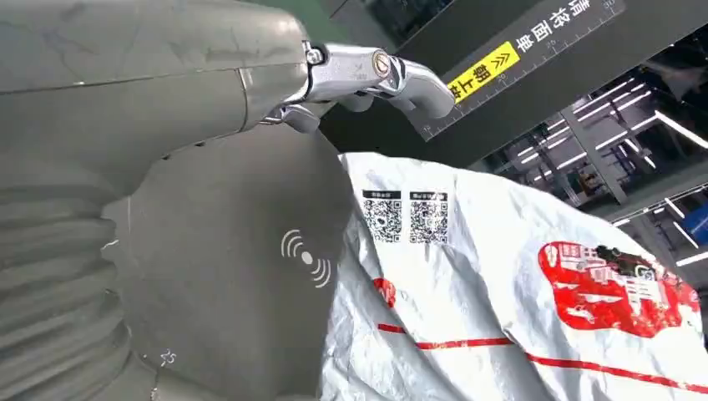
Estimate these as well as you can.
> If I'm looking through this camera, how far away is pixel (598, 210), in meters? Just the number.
2.028
